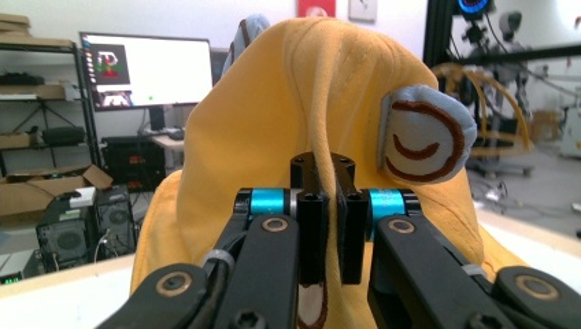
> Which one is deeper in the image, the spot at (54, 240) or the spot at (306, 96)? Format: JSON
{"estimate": "spot at (54, 240)"}
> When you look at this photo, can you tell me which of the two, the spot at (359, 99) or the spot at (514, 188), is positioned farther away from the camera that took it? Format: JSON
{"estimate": "spot at (514, 188)"}
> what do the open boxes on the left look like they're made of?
brown cardboard
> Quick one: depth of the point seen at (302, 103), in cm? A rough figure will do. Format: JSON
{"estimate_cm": 14}
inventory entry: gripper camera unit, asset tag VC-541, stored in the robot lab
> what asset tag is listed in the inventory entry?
the asset tag listed is VC-541.
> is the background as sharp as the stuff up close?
no, the background looks a bit softer than the gripper and the things near it.
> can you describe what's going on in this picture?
a black gripper is pinching a yellow-orange piece of fabric with light blue patches that have brown trim on them. behind it there's a white tabletop and a cluttered workspace with a lit monitor, shelves and cardboard boxes.
